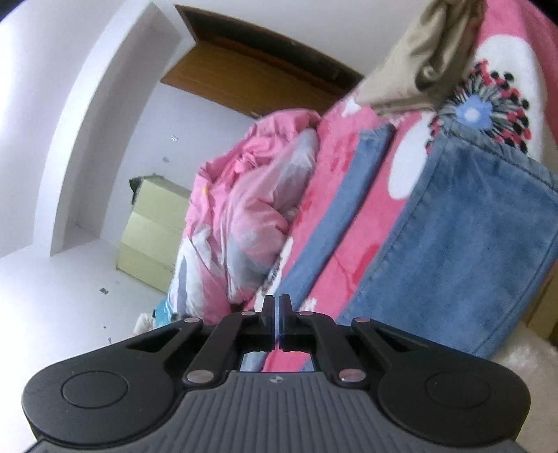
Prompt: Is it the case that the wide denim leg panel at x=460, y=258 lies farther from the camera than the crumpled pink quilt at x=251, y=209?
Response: nope

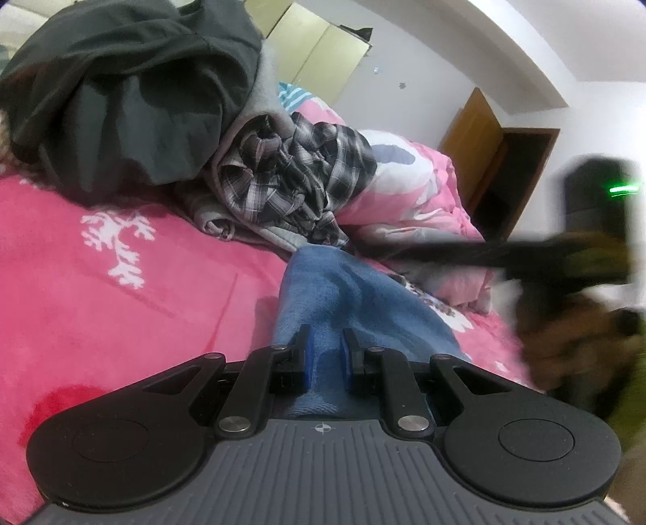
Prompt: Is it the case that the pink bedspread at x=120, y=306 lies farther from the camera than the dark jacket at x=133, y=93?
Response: nope

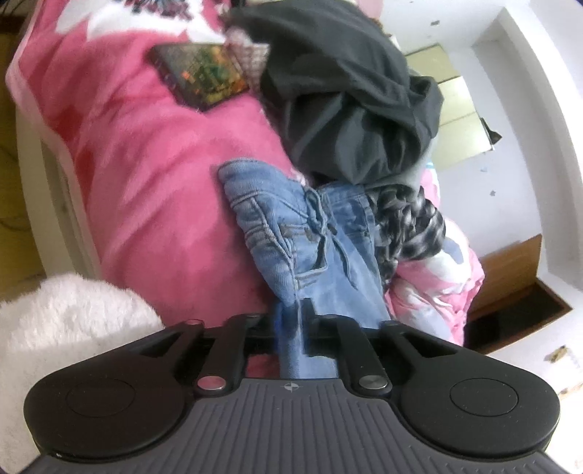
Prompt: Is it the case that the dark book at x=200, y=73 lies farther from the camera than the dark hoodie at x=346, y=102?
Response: nope

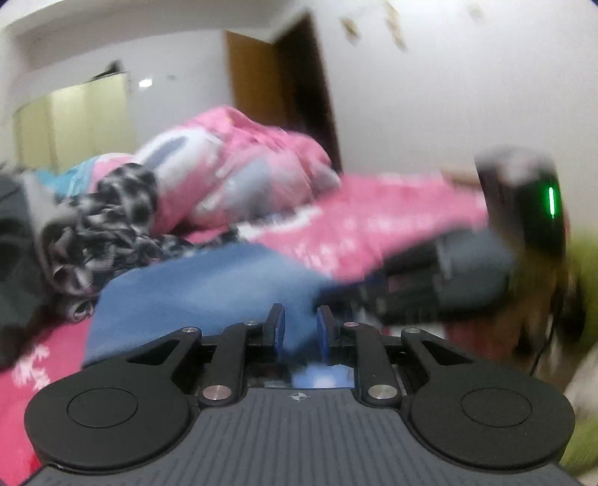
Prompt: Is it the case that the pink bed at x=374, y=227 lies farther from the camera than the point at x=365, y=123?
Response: nope

